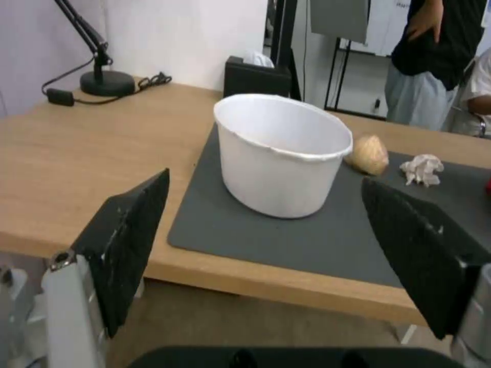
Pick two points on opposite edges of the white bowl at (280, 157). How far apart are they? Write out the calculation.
Real size ~ 17.7 cm
Endpoints: (219, 139), (336, 173)
Apparent size = sqrt((336 - 219)**2 + (173 - 139)**2) = 122 px
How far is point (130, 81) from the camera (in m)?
0.73
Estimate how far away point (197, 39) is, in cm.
83.7
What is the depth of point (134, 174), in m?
0.43
